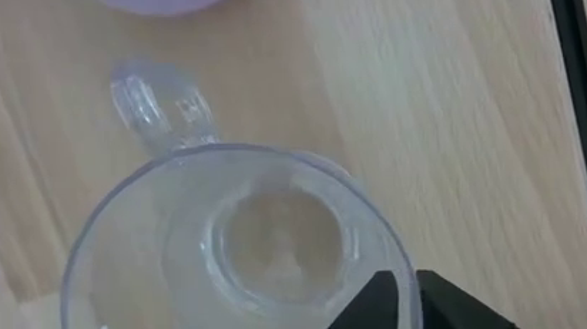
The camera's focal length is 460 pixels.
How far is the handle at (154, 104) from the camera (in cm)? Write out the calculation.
True span ~ 5.4 cm
Edge pixels: (119, 114), (199, 93)
Span in the image = sqrt((199 - 119)**2 + (114 - 93)**2) = 83 px
Depth = focal length * true span / span in the image = 460 * 5.4 / 83 = 29.9 cm
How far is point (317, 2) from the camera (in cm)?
30.0
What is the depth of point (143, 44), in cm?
29.8
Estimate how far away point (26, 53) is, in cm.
29.4
